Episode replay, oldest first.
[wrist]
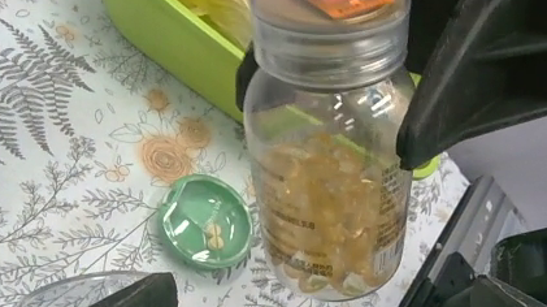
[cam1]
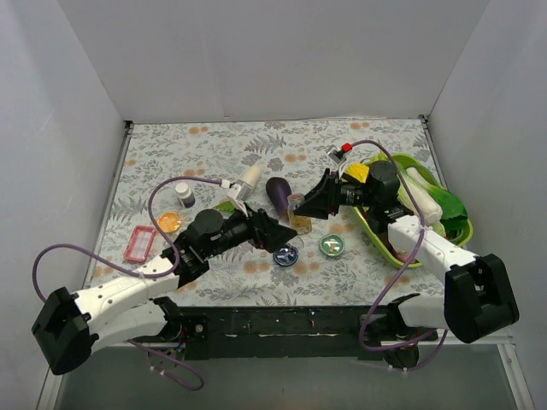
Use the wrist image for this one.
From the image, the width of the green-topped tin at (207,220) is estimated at 7.0 centimetres.
